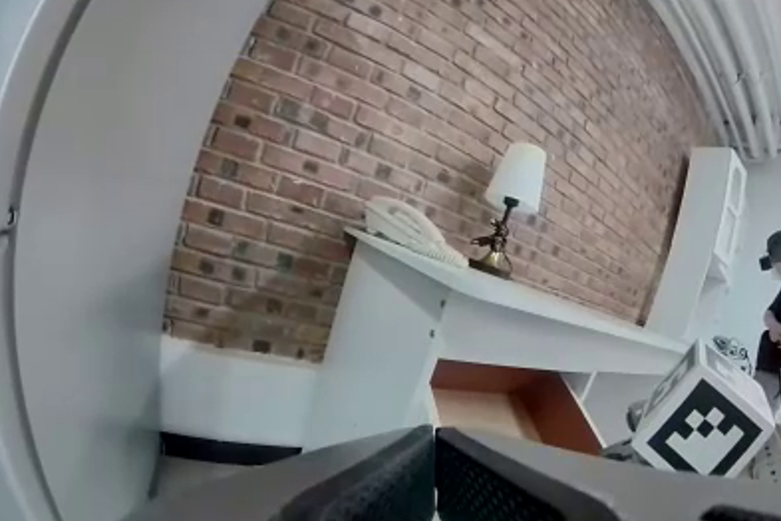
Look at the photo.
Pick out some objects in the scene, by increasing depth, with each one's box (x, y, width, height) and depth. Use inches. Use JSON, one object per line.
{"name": "white desk", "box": [304, 231, 382, 218], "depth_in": 14.9}
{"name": "white telephone", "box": [366, 197, 103, 71], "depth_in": 24.4}
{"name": "white table lamp", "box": [471, 143, 76, 135], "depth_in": 29.9}

